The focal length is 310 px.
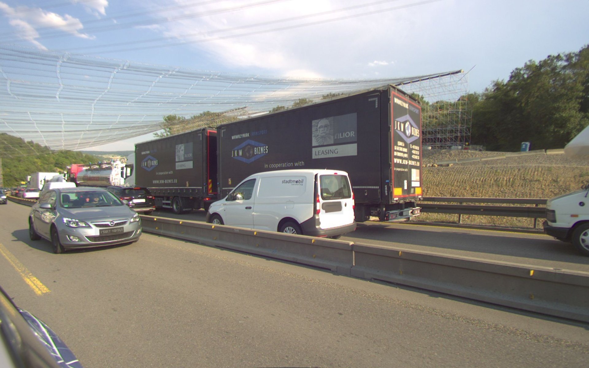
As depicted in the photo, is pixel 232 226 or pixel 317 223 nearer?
pixel 317 223

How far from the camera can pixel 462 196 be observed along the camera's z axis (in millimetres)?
10150

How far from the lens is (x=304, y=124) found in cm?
998

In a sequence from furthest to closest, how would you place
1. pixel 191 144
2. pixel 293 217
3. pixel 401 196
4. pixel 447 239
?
pixel 191 144 > pixel 401 196 > pixel 447 239 > pixel 293 217

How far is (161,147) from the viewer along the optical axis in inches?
647

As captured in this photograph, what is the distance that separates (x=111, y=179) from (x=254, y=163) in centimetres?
1691

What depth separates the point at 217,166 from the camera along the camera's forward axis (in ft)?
43.2

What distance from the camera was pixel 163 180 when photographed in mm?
16234

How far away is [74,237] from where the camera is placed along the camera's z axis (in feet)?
24.1

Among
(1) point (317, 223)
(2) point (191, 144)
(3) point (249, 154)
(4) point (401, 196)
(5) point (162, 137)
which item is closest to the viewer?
(1) point (317, 223)

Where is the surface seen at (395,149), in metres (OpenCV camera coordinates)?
(2.89, -0.90, 8.36)

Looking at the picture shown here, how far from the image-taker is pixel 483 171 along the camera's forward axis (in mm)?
58521

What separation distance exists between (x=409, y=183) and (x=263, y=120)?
5585mm

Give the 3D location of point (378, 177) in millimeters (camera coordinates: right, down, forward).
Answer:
(2412, -146, 8377)

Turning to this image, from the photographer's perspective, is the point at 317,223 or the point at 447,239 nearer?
the point at 317,223

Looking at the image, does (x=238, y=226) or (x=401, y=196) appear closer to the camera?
(x=238, y=226)

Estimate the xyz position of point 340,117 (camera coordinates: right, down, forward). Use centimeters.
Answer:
(152, -191, 915)

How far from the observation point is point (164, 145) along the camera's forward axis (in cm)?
1621

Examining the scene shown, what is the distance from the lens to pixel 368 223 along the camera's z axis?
7206 mm

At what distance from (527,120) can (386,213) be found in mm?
88150

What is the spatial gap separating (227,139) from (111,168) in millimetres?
16050

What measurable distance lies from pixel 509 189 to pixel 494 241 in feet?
183

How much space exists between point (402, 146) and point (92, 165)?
2714cm
